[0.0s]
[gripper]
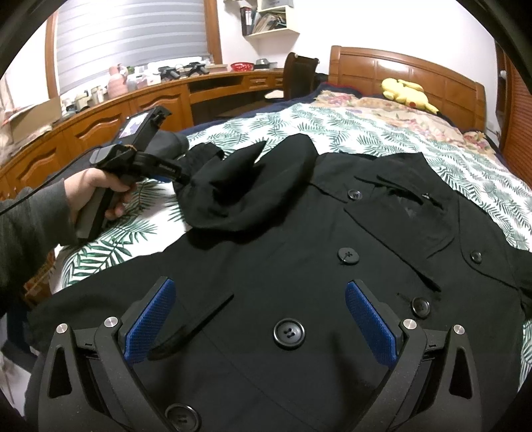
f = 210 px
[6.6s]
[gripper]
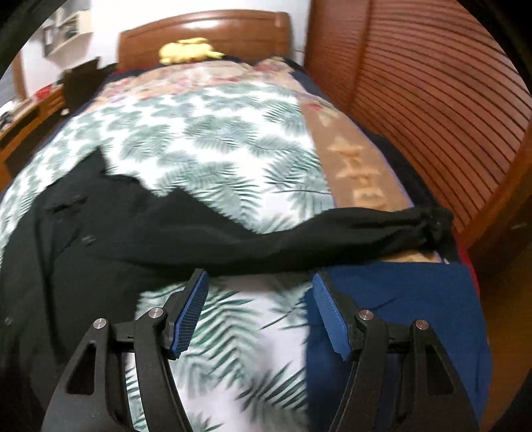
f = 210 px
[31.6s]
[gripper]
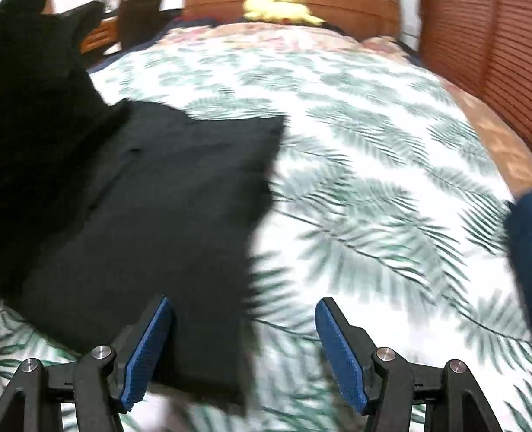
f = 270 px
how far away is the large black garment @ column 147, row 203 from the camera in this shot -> About 0.186 m
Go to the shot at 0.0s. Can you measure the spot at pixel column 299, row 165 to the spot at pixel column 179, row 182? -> About 0.186 m
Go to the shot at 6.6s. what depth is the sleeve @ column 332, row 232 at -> About 0.199 m
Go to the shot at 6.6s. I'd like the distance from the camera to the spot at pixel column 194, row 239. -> About 0.203 m
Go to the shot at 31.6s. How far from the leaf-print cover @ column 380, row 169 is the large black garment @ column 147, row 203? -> About 0.251 m
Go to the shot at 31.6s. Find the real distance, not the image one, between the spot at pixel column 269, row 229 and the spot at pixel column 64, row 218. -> About 0.173 m
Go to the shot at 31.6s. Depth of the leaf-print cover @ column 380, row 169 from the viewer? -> About 0.289 m
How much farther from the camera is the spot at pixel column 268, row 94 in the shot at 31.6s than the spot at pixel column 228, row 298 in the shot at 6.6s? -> 0.224 m
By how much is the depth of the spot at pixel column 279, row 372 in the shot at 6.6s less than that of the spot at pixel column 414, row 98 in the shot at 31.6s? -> 0.267 m
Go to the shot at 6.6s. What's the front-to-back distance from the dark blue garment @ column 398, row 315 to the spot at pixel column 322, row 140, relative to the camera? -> About 0.248 m
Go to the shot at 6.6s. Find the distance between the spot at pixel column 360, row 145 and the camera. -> About 0.356 m
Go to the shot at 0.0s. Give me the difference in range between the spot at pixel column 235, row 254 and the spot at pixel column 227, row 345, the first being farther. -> About 0.071 m
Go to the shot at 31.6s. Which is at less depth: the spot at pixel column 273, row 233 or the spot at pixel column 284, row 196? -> The spot at pixel column 273, row 233
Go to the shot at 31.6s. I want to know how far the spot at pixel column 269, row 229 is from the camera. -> About 0.209 m
